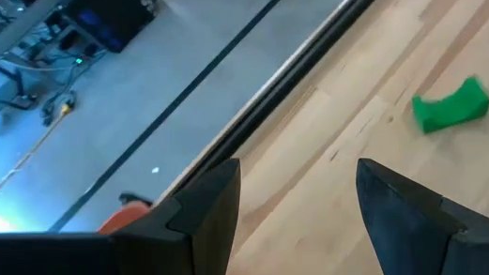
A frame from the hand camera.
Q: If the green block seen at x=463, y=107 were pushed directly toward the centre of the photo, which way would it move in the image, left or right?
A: left
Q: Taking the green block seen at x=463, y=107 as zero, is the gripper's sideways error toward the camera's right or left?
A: left
